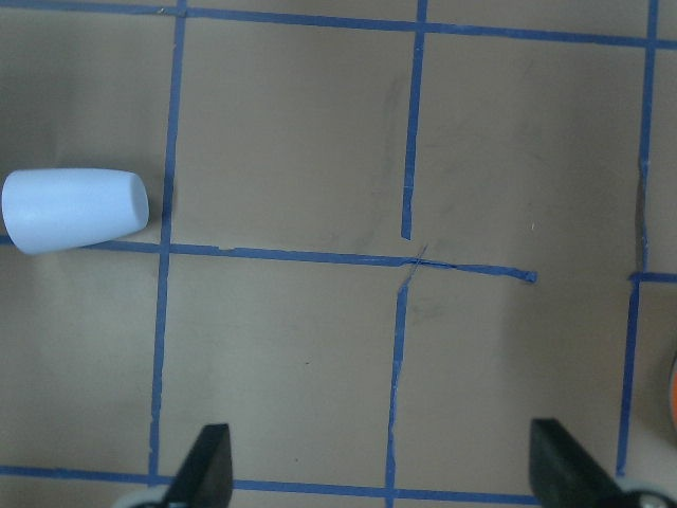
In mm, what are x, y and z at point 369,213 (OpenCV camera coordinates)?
(30, -43, 500)

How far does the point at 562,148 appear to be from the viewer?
1.636 feet

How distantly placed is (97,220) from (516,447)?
0.468 m

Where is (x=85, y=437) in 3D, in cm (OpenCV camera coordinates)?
(-26.3, 18.8, 50.7)

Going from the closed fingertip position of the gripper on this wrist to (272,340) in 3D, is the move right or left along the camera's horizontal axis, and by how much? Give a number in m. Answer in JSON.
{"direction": "left", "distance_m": 0.081}

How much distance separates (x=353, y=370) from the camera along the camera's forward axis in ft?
1.658

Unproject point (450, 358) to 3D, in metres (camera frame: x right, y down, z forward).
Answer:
(0.113, 0.105, 0.505)

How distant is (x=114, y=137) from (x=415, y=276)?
336 mm

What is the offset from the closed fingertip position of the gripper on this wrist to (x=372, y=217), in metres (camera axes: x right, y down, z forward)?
(0.021, -0.097, 0.340)

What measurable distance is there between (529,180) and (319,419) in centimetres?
32.5

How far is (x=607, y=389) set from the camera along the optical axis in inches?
19.96

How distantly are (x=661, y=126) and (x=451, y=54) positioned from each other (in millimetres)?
227

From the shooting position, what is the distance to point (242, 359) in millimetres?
505

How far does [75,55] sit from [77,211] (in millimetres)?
175

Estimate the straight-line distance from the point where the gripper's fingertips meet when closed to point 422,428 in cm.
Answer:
37.4

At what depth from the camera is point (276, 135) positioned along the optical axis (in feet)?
1.631

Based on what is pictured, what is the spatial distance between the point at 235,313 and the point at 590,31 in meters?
0.461

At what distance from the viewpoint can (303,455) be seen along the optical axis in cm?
50.8

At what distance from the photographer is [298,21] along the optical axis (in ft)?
1.621

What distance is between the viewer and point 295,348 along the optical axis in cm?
50.5

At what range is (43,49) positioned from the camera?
0.493 metres

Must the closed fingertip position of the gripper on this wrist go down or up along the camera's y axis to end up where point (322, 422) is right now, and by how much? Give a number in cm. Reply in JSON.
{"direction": "down", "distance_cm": 11.5}
